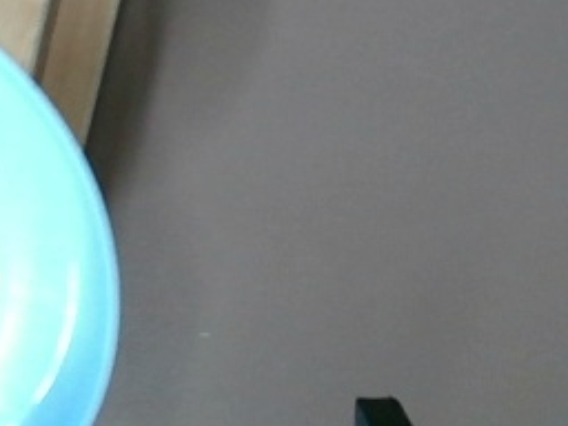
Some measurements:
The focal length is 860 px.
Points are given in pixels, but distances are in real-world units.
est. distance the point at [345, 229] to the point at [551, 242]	9.7 centimetres
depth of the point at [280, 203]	41.8 centimetres
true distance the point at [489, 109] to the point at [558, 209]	5.8 centimetres
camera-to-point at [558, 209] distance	42.4 centimetres
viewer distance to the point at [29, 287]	25.0 centimetres
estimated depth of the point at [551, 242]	42.9 centimetres
